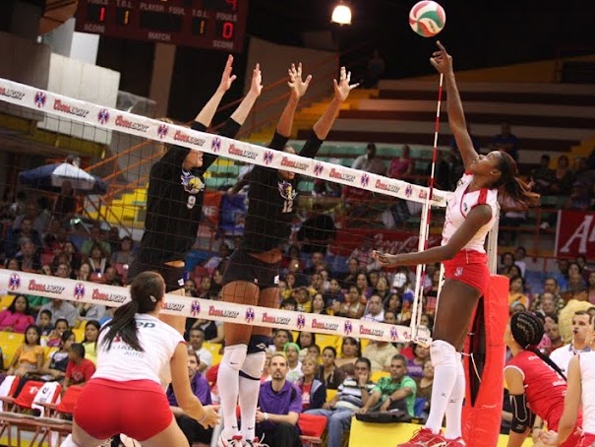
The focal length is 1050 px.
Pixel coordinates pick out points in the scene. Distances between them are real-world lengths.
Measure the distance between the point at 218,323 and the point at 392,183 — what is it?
7128 mm

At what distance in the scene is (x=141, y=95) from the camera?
27.9m

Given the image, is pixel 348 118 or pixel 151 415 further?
pixel 348 118

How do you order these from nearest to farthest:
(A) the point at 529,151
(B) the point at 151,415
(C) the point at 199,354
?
(B) the point at 151,415, (C) the point at 199,354, (A) the point at 529,151

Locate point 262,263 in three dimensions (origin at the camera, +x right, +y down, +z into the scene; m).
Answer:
(-0.29, 0.33, 8.66)

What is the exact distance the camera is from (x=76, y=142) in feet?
76.0

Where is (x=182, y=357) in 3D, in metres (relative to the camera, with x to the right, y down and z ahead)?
(-0.72, 0.84, 6.64)

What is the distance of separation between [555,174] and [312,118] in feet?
27.3

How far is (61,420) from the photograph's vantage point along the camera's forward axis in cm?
1193

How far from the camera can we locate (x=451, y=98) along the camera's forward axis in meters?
8.37

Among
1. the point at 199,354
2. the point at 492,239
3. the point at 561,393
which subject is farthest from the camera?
the point at 199,354

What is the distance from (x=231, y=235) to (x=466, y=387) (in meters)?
8.76

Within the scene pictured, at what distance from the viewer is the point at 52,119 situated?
22.0 meters

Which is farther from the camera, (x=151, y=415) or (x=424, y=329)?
(x=424, y=329)

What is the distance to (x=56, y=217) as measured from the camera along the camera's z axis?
66.6 feet

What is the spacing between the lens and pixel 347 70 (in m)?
27.9

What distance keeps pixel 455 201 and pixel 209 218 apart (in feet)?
40.1

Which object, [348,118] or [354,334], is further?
[348,118]

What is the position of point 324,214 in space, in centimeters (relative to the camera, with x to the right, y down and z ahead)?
(43, -15, 1723)

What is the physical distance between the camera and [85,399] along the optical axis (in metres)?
6.23

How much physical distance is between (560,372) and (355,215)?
11.5 meters

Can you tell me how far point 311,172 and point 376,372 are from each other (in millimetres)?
5908

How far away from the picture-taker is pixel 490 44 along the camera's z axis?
27867mm
